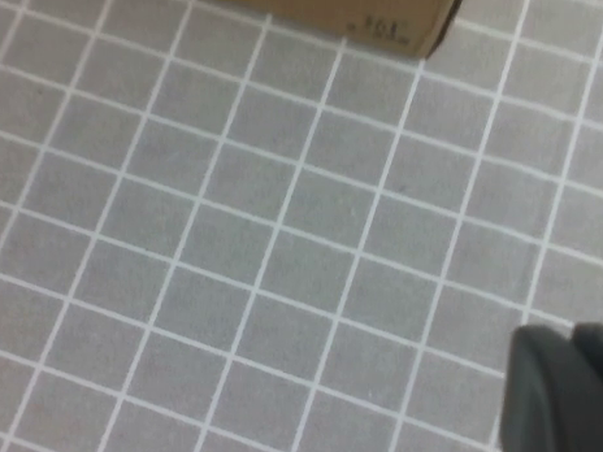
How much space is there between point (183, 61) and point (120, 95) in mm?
44

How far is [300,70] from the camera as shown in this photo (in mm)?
475

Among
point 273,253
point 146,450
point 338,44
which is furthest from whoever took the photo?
point 338,44

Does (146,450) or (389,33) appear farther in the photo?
(389,33)

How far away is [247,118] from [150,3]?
98mm

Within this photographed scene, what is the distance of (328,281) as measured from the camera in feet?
1.442

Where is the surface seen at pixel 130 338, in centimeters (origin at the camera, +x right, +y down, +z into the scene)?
(-9.4, 6.2, 42.6)

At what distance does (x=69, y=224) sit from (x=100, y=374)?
0.291 ft

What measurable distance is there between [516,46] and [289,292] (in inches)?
8.10

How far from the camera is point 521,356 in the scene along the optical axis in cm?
11.2

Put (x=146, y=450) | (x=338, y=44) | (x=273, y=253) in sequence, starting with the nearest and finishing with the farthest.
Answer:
(x=146, y=450), (x=273, y=253), (x=338, y=44)

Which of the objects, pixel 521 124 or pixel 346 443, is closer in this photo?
pixel 346 443

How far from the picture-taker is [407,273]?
442mm

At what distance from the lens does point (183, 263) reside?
1.442 ft

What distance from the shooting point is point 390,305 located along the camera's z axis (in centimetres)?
43.7

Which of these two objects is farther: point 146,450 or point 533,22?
point 533,22

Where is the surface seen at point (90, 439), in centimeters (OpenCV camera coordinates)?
(-11.2, 11.4, 41.1)

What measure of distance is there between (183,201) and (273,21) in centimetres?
12.8

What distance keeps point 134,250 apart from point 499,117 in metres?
0.228

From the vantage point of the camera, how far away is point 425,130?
0.467m

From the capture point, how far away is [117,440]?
0.411 metres

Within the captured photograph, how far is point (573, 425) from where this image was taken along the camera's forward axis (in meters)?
0.091

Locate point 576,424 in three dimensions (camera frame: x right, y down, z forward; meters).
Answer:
(0.031, 0.023, 0.091)
